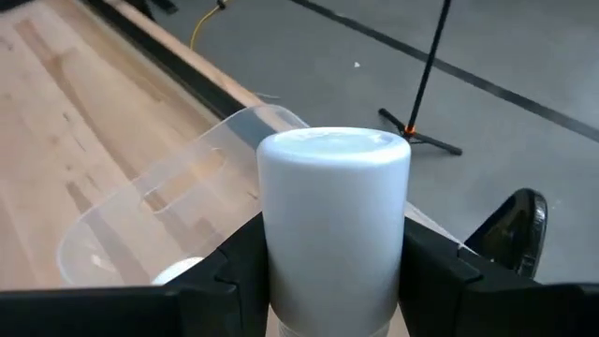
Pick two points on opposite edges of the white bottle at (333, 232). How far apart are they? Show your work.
Physical size: about 3.6 cm
Endpoints: (266, 232), (402, 232)
Size in pixels = 402 - 266 = 136 px
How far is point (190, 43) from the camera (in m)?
1.811
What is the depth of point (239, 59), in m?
1.692
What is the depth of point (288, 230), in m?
0.074
